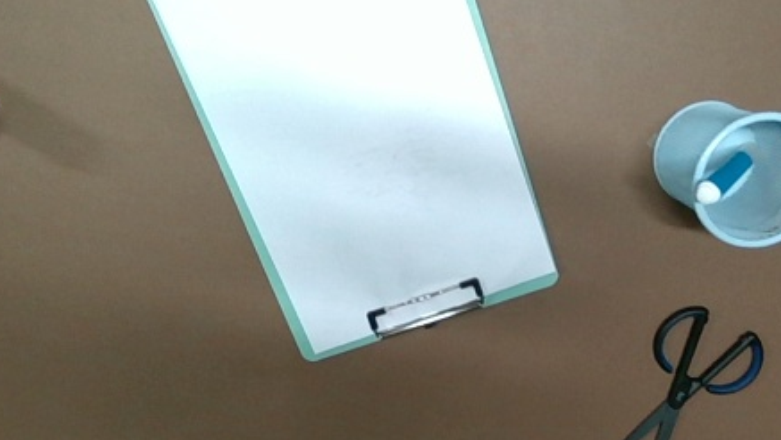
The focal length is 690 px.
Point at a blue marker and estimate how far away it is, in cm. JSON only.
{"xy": [717, 183], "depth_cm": 45.5}
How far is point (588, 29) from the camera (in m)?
0.51
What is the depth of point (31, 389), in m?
0.58
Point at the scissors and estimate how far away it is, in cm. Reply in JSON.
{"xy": [685, 387], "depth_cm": 59.4}
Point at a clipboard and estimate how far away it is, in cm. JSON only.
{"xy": [331, 52], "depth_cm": 50.7}
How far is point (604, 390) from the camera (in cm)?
59.7
